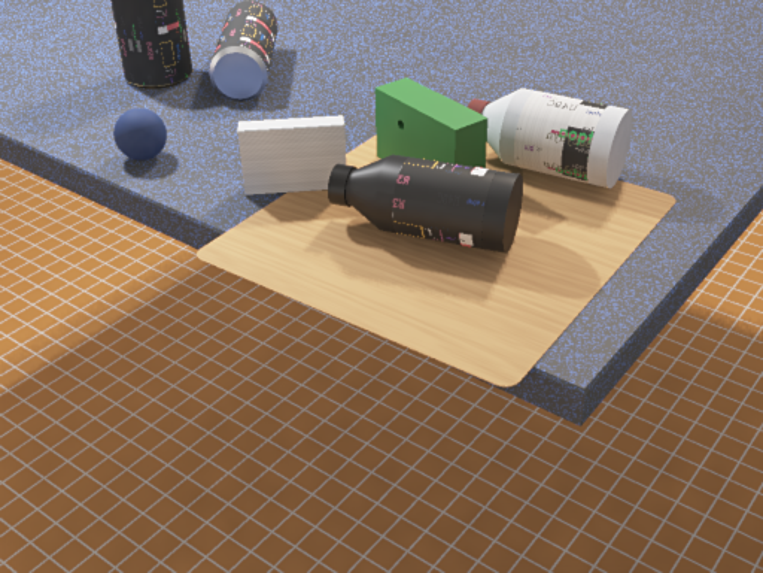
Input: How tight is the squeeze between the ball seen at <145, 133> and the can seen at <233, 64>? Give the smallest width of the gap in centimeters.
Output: 9.4 centimetres
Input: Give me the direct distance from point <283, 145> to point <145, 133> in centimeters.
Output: 12.6 centimetres
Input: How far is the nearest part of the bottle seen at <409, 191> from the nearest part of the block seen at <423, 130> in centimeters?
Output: 2.0 centimetres
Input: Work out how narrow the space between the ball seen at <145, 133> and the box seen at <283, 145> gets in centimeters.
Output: 8.3 centimetres
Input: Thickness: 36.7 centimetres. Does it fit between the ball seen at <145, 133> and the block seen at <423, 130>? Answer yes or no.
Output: no
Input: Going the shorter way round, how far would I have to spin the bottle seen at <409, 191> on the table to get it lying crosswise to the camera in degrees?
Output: 20°
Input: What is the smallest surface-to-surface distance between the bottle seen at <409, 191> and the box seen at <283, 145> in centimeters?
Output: 2.7 centimetres
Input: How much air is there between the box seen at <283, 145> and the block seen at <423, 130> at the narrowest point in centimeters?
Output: 4.2 centimetres
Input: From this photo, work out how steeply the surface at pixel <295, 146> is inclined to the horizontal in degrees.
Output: 90°
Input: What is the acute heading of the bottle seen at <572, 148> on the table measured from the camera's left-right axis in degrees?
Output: 29°
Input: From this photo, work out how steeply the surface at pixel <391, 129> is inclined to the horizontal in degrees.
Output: 89°
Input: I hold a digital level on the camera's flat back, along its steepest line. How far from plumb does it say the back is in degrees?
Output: 35°
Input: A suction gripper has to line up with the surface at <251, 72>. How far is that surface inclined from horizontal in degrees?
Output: 90°
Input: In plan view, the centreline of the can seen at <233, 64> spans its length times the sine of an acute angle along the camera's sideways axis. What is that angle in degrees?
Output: 0°
